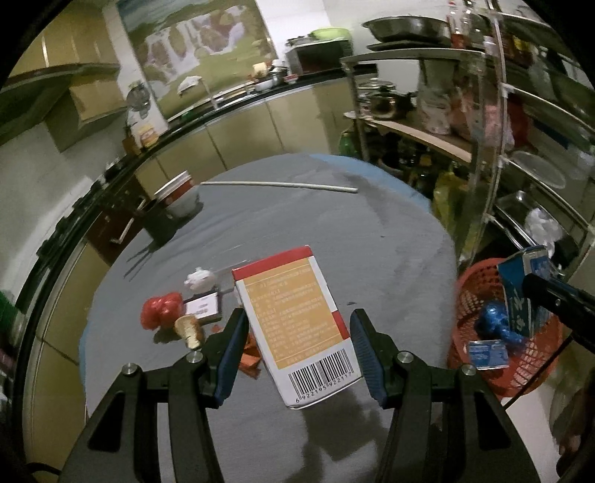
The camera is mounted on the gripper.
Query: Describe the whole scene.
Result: A kitchen is seen through a wide-angle lens, with a grey-covered table in the middle holding a few small items and a long pale stick. Cabinets and a counter run along the left and back, while a metal rack of cookware and a red basket stand on the right. In the foreground, dark gripper fingers sit on either side of an orange, white and red box.
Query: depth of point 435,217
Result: 31.1 centimetres
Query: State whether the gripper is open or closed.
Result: Open, around a box
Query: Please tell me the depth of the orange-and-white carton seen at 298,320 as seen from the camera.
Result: 11.3 centimetres
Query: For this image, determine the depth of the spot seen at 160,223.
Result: 50.9 centimetres
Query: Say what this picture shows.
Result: A pair of dark gripper fingers is positioned around a box with a barcode above a grey-covered table in a kitchen.
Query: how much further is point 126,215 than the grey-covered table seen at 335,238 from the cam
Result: 49.9 centimetres
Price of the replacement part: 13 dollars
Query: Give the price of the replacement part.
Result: The replacement part costs 13 dollars.
